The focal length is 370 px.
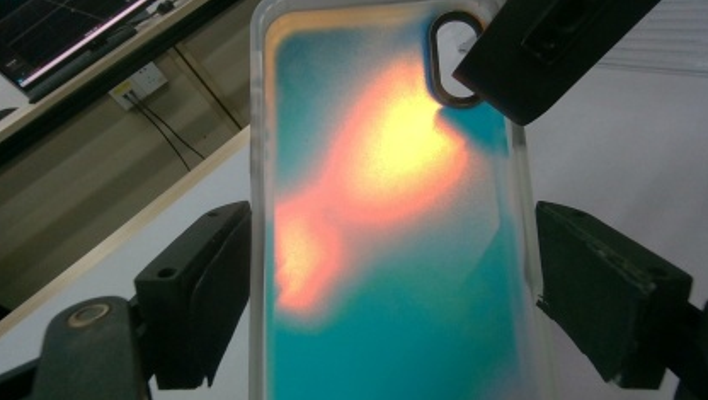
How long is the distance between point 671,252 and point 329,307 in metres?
0.14

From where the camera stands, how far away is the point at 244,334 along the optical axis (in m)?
0.21

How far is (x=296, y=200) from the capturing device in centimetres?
9.2

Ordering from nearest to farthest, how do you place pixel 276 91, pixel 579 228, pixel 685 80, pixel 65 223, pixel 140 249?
pixel 579 228 < pixel 276 91 < pixel 685 80 < pixel 140 249 < pixel 65 223

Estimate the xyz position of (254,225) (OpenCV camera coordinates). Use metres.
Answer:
(-0.024, 0.006, 0.090)

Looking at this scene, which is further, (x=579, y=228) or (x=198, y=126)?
(x=198, y=126)

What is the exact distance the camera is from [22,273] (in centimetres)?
123.5

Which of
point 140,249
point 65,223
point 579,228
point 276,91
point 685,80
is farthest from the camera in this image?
point 65,223

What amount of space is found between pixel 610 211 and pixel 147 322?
7.19 inches

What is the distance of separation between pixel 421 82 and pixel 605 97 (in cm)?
17.4

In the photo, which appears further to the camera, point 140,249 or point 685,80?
point 140,249

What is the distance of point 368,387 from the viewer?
0.275 ft

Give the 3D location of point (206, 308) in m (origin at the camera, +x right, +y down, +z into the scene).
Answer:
(-0.027, 0.020, 0.068)

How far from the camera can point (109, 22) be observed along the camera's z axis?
1415mm

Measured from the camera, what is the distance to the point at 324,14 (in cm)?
10.0

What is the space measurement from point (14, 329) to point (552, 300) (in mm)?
459

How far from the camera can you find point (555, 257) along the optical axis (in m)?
0.08

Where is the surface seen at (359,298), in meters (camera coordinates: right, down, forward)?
(0.001, 0.023, 0.087)

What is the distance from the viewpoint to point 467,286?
0.09 meters

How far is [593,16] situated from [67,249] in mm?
1612

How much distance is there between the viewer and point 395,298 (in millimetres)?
87

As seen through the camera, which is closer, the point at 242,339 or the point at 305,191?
the point at 305,191

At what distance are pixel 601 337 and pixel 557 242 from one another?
0.065ft
